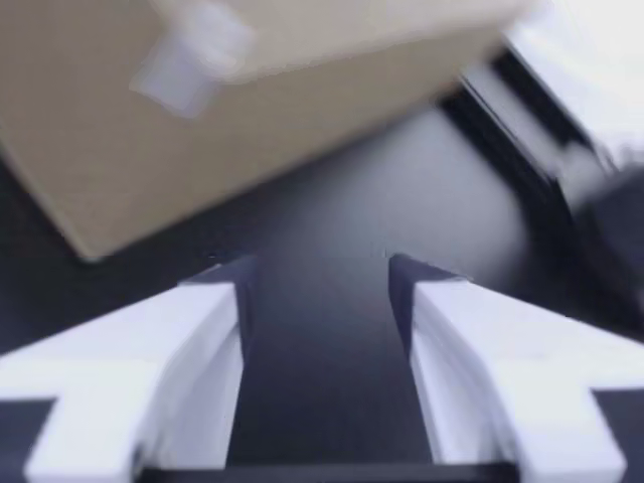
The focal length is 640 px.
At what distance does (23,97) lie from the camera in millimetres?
271

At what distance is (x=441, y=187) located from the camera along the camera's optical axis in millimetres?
497

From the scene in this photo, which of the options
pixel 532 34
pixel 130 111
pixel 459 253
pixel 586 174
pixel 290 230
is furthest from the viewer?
pixel 532 34

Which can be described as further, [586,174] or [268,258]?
[586,174]

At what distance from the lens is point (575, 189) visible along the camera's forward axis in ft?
1.91

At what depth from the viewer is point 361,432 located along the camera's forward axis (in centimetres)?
32.2

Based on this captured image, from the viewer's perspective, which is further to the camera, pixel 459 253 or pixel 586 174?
pixel 586 174

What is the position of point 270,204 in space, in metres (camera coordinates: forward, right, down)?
(0.376, -0.042, -0.019)

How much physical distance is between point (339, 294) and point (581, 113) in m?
0.55

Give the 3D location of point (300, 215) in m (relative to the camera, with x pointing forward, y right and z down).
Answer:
(0.386, -0.025, -0.013)

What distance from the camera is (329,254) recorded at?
382 mm

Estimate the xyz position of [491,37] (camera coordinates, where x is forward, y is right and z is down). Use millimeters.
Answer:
(469, 109, -147)

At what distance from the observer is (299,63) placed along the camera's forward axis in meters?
0.24

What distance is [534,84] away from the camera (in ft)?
2.32

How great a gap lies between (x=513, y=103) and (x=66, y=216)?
0.51 metres

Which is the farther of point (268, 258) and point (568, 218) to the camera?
point (568, 218)

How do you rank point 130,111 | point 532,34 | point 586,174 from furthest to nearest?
point 532,34 > point 586,174 > point 130,111

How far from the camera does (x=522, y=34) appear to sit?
79.0 centimetres

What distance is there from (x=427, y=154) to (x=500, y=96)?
19.4cm

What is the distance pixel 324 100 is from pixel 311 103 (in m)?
0.01

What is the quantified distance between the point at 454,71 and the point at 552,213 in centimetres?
16.4

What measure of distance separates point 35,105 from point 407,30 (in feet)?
0.57

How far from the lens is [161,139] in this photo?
0.24 meters
